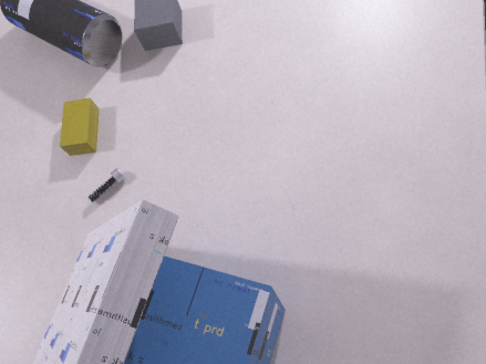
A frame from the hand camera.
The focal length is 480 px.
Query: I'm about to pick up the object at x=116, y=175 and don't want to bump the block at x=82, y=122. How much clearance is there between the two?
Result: 4 centimeters
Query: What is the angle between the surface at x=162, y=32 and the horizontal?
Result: 90 deg
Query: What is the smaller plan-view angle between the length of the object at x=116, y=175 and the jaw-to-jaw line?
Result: 42 deg
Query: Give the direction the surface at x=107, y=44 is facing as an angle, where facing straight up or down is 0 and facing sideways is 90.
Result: 90 deg
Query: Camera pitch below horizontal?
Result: 63 deg
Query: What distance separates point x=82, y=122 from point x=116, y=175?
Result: 7 centimeters
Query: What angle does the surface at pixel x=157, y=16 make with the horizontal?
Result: 0 deg
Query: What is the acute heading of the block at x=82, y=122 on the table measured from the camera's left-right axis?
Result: 87 deg
